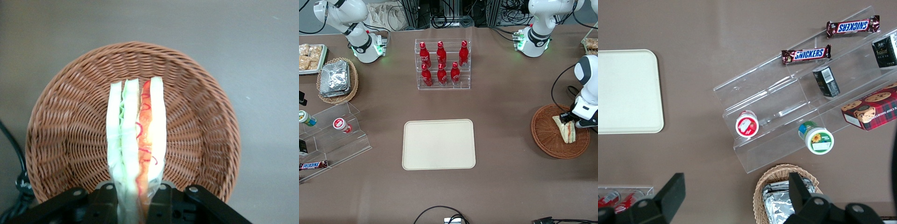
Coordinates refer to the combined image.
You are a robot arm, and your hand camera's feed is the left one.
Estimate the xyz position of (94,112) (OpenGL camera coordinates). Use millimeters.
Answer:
(-89, 3, -284)

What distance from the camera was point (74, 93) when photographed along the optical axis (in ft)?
0.90

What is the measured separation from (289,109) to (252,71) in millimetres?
88

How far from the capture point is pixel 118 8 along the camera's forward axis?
0.30m

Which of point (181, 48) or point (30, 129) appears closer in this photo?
point (30, 129)

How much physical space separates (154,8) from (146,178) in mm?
288

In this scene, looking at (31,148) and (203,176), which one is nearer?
(31,148)

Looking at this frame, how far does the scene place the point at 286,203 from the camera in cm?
29.7

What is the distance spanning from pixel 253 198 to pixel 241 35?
10.71 inches

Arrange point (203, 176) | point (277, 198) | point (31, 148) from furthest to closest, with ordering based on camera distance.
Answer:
point (277, 198) → point (203, 176) → point (31, 148)

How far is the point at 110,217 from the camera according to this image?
0.09 metres

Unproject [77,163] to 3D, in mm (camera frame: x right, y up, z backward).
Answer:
(-116, -78, -284)

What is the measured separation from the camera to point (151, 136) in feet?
0.39

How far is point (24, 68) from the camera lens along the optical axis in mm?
300

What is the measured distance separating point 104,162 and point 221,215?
225 mm

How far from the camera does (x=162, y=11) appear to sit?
30.1cm

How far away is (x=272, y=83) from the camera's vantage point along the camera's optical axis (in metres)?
0.30
